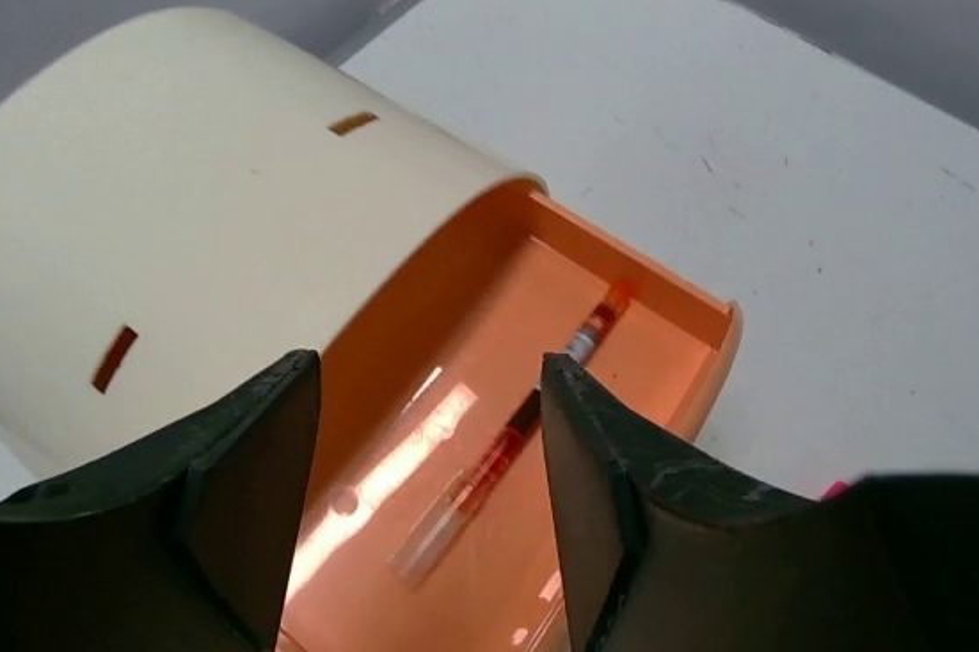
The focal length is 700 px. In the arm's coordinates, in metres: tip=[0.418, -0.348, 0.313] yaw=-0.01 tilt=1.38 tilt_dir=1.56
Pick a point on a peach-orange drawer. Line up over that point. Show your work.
Peach-orange drawer: pixel (427, 372)
Going straight down, the gripper lands at: (442, 492)
Offset right in the image: about -0.006 m
Offset up in the image: about 0.046 m
Image right, in the arm's axes = (cos(yaw), sin(yaw)) = (cos(-0.01), sin(-0.01)) = (1.000, -0.010)
Image up, in the arm's axes = (-sin(yaw), cos(yaw)) = (0.010, 1.000)
Move = offset right * image right + offset up * image up = -0.006 * (1.000, -0.010) + 0.046 * (0.010, 1.000) = (-0.006, 0.046) m
Target = tip + move = (0.418, -0.348) + (-0.006, 0.046) = (0.412, -0.302) m
Length of the move = sqrt((-0.006)^2 + 0.046^2) = 0.046 m
Lined up to begin with (within 0.02 m)? 0.046 >= 0.02, so no
